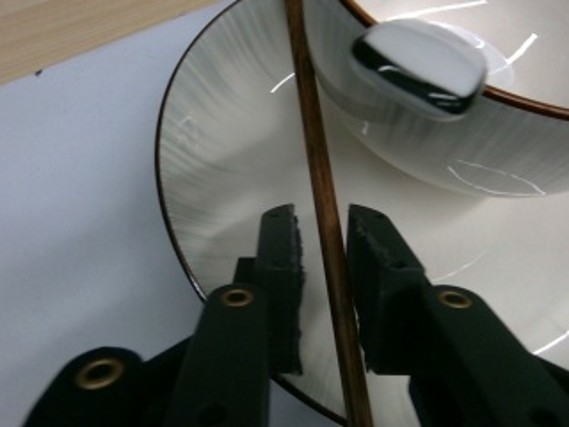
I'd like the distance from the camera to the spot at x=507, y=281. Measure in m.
0.127

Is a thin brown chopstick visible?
Yep.

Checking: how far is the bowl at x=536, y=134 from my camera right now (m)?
0.074

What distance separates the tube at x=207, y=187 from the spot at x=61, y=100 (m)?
Tube not visible.

